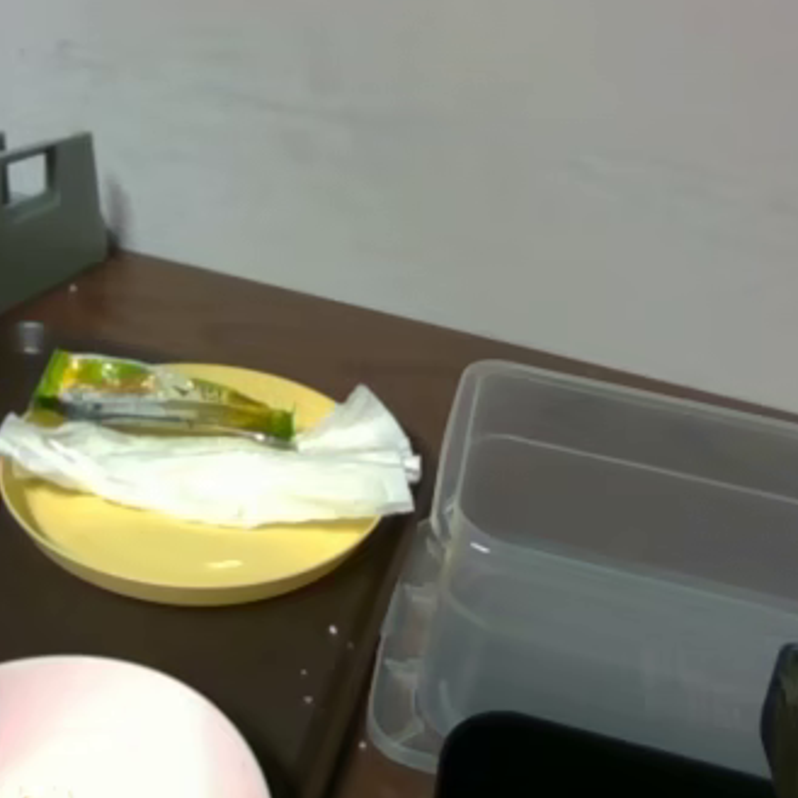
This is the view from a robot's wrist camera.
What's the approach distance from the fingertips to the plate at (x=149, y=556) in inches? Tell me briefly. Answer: It's 9 inches.
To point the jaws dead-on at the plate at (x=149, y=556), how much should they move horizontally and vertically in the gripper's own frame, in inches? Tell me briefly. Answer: The gripper should go 4 inches left and 5 inches down.
